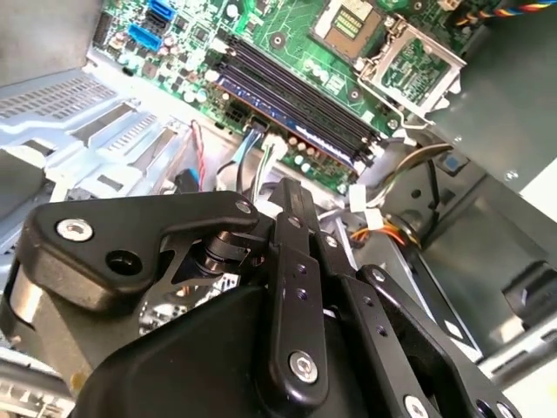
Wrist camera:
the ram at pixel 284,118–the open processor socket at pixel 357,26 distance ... 8.7 cm.
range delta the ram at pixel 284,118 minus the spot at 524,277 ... 7.0 cm.
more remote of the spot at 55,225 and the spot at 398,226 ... The spot at 398,226.
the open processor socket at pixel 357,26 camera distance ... 25.8 cm.
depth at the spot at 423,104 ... 26.6 cm.
